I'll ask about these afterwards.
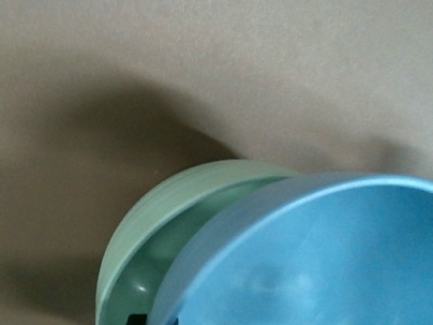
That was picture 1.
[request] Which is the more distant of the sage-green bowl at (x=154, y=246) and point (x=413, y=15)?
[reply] point (x=413, y=15)
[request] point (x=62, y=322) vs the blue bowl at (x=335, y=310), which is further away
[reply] point (x=62, y=322)
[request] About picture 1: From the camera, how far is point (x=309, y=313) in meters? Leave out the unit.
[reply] 0.172
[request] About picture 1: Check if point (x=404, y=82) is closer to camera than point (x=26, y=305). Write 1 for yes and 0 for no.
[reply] 0
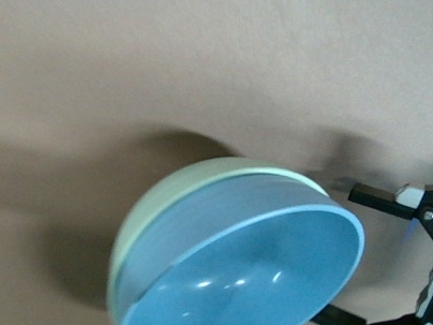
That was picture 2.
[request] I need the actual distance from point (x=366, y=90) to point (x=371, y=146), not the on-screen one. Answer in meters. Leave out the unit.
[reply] 0.043
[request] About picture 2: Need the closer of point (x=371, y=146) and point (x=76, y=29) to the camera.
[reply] point (x=76, y=29)
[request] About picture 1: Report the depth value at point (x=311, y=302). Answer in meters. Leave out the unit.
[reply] 0.171
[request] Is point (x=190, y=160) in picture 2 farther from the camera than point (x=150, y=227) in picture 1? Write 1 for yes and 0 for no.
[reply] 1
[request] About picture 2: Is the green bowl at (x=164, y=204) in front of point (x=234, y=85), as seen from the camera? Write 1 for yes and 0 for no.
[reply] 1
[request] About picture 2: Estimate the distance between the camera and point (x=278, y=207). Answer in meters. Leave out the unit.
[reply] 0.176
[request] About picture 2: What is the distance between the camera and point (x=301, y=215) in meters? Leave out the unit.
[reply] 0.242
